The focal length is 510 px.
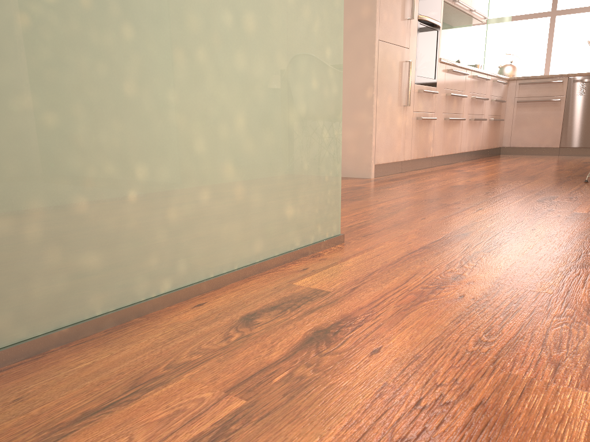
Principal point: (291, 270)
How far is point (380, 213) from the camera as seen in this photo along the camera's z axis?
2119 millimetres

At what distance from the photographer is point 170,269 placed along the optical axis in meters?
1.04

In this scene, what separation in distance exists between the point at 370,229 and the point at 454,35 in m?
5.59

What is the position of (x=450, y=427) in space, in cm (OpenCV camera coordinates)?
(19, 19, 61)

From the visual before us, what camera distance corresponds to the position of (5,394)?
27.6 inches

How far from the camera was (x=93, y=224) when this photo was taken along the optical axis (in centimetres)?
88

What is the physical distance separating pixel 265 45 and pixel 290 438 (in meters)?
0.93

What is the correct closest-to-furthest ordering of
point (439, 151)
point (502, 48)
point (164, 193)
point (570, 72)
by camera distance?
point (164, 193) < point (439, 151) < point (502, 48) < point (570, 72)

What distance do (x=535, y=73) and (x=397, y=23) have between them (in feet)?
27.4

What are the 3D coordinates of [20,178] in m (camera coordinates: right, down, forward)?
(-0.41, -0.14, 0.77)

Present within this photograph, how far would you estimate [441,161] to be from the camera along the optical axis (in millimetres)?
4675

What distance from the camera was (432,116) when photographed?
4.31m

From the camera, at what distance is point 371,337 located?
2.87 ft

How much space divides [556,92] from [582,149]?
708 millimetres

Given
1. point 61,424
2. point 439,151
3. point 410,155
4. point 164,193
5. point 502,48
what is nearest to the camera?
point 61,424

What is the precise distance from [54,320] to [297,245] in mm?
705

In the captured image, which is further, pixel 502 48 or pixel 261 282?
pixel 502 48

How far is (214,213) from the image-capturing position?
3.68ft

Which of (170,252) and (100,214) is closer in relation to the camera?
(100,214)

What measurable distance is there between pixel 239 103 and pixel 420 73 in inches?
129

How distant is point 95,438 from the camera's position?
598mm

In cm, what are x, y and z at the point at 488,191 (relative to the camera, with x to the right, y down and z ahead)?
(108, -43, 278)

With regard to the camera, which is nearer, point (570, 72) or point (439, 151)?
point (439, 151)
